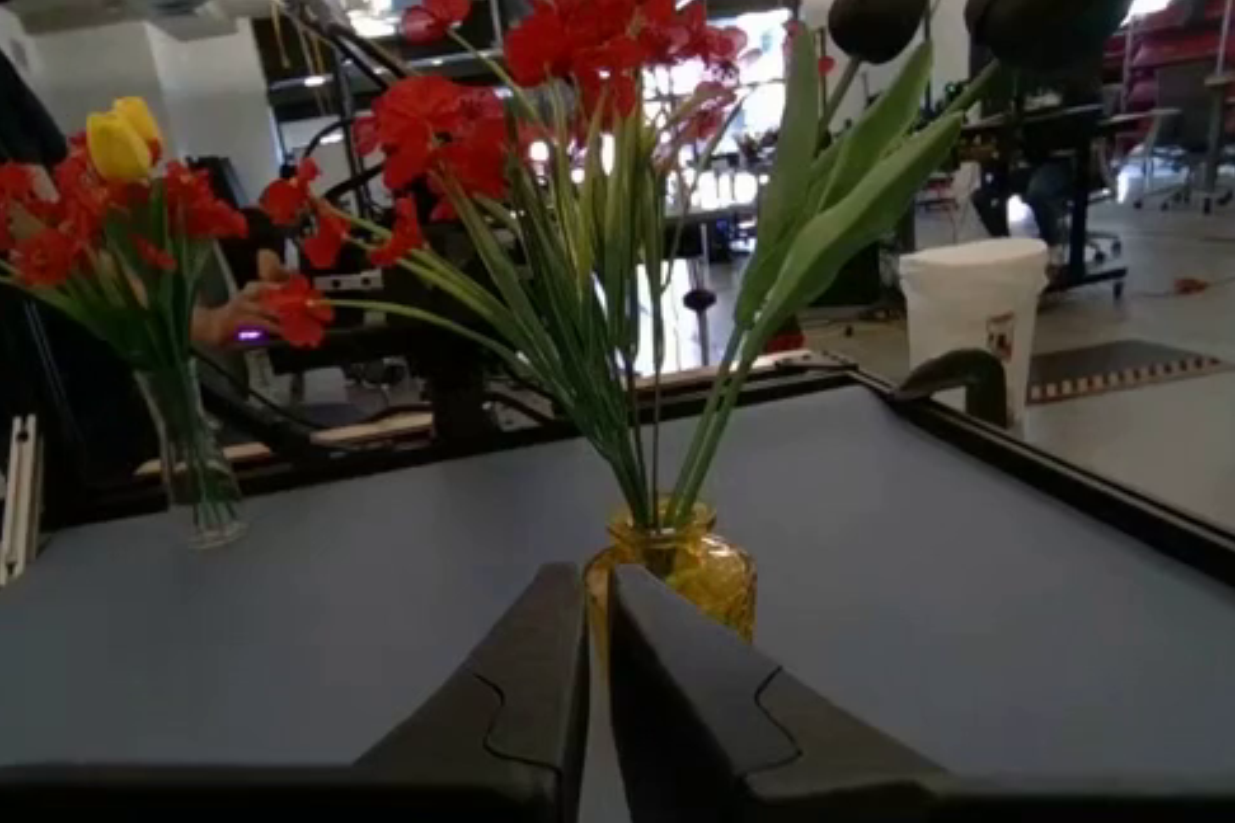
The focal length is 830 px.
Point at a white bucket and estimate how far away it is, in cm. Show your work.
Position in the image: (974, 285)
Endpoints: (911, 331), (1032, 331)
Apparent size = 1032 − 911 = 121 px
True size ≈ 39.3 cm
Distance from the camera = focal length × true size ÷ apparent size = 830 × 39.3 ÷ 121 = 269.6 cm
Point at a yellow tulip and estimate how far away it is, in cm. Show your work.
Position in the image: (120, 156)
Endpoints: (119, 115), (119, 181)
Apparent size = 181 − 115 = 66 px
True size ≈ 3.9 cm
Distance from the camera = focal length × true size ÷ apparent size = 830 × 3.9 ÷ 66 = 49.0 cm
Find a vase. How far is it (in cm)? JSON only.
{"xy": [199, 478], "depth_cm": 64.4}
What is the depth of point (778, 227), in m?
0.294
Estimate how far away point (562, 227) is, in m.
0.336
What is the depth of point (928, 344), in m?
2.835
